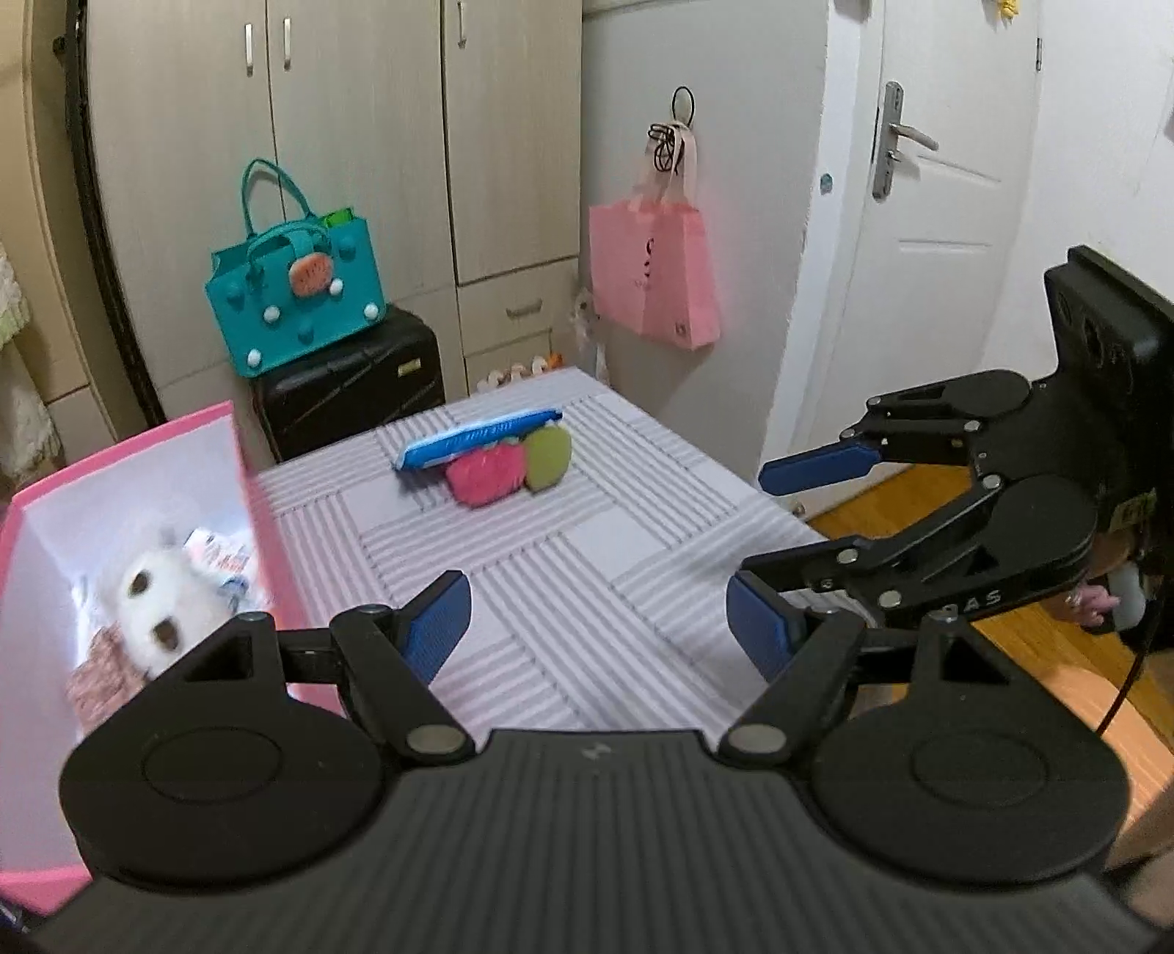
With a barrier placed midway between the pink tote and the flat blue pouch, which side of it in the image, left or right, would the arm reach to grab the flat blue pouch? Left.
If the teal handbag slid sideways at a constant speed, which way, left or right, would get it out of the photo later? Right.
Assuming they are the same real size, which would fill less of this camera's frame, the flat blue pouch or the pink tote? The pink tote.
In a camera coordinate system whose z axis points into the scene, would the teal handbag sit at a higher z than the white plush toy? Yes.
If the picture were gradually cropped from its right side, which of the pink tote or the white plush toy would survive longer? The white plush toy.
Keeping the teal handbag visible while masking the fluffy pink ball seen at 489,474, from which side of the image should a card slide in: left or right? Right.
